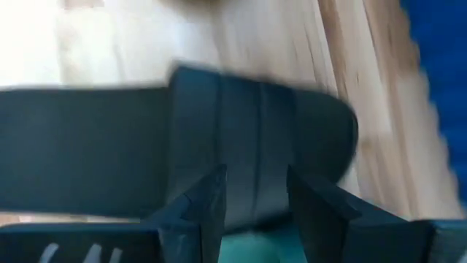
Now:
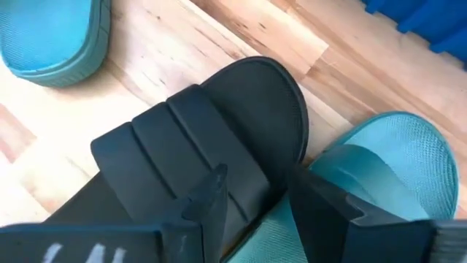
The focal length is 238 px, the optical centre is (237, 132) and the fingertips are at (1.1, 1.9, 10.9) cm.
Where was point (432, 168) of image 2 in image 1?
out of view
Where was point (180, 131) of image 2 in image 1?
[256, 117]
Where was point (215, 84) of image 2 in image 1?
[301, 100]
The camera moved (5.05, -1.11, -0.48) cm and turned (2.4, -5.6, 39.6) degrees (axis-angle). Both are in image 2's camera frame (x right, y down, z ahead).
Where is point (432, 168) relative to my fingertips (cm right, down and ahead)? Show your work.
In image 1: out of view, so can't triangulate
Depth by eye ≈ 16.9 cm
Right of the camera ≈ 14.0 cm
Down from the camera ≈ 2.6 cm
Offset = (right, down, depth) - fingertips = (14.0, 2.6, 16.9) - (1.1, 1.9, 10.9) = (12.9, 0.7, 6.0) cm
Between the fingers? no
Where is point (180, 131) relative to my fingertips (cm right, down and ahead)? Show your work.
In image 1: (256, 117)
Lens distortion: small
Without the rotation = (256, 117) rotated by (-2.4, 5.6, -39.6) degrees = (267, 110)
Shift in x = 267 - 180 = 87 px
Pixels from centre = 267 - 237 = 30 px
Depth = (focal length × move right - pixels from centre × move ahead) / shift = (238 × 5.05 - 30 × (-0.48)) / 87 = (1201.9 - (-14.4)) / 87 = 1216.3 / 87 = 14.0 cm
Right of the camera = (x - centre x) × depth / focal length = (180 - 237) × 14.0 / 238 = -3.4 cm
Down from the camera = (y - centre y) × depth / focal length = (131 - 132) × 14.0 / 238 = -0.1 cm
Offset = (right, down, depth) - fingertips = (-3.4, -0.1, 14.0) - (1.1, 1.9, 10.9) = (-4.5, -2.0, 3.1) cm
Between the fingers? no
